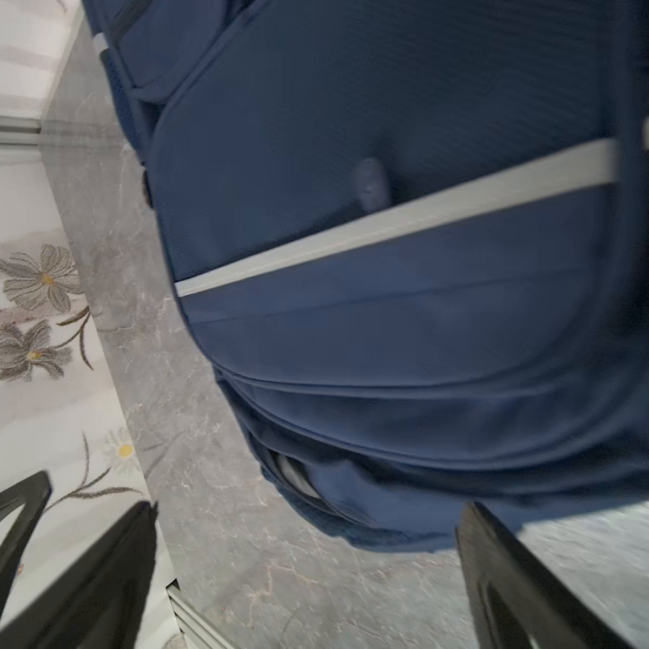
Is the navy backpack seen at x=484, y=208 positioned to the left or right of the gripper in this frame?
Right.
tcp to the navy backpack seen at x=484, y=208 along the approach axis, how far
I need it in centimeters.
Roughly 4.2 cm.
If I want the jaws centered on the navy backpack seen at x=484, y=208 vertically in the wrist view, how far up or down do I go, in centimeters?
Up by 6.8 cm.
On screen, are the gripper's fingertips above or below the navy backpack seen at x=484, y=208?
Below.
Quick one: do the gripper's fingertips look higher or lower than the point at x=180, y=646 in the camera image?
Higher.
